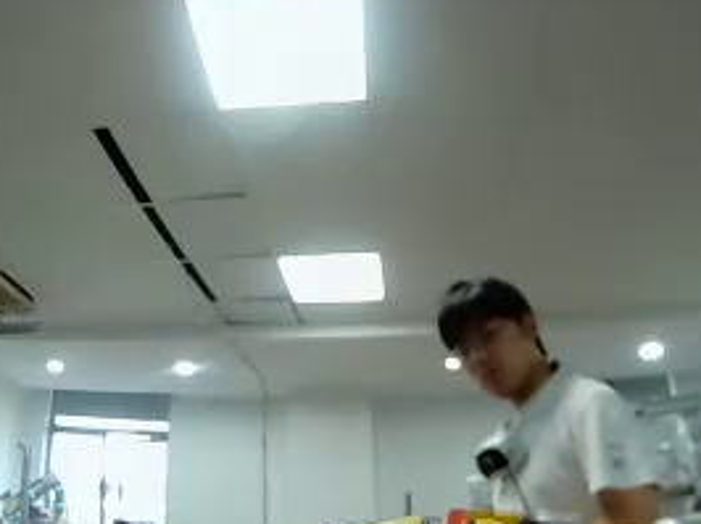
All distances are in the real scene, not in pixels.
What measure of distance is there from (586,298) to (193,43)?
3141 mm

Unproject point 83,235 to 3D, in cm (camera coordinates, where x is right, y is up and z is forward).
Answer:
(-154.3, 15.8, 294.0)

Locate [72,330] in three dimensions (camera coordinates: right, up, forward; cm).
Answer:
(-221.6, -50.5, 400.1)

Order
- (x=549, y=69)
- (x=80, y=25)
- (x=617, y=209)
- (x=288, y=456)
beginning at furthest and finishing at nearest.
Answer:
1. (x=288, y=456)
2. (x=617, y=209)
3. (x=549, y=69)
4. (x=80, y=25)

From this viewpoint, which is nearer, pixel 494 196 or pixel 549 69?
pixel 549 69

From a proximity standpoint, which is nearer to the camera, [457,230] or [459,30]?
[459,30]

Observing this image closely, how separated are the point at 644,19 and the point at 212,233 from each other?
2.30m

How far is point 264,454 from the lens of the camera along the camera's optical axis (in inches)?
189.79

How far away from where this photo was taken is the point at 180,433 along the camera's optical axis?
5011mm

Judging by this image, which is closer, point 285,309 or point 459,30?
point 459,30

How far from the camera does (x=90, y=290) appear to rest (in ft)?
11.65

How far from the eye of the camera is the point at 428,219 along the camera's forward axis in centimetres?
286.2

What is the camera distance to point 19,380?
5.21 m

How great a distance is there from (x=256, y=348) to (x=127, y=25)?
2826 millimetres

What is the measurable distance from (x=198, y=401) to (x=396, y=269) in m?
2.80

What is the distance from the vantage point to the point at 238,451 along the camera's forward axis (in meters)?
4.88

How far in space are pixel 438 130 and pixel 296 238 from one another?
42.42 inches

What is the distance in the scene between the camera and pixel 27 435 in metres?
5.17

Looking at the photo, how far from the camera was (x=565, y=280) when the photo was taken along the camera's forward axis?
348.9cm

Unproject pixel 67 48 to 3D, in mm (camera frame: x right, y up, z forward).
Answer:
(-1095, 787, 1800)

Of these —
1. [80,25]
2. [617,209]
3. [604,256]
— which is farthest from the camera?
[604,256]

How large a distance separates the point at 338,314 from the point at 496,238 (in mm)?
1356

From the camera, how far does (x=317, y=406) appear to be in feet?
16.17
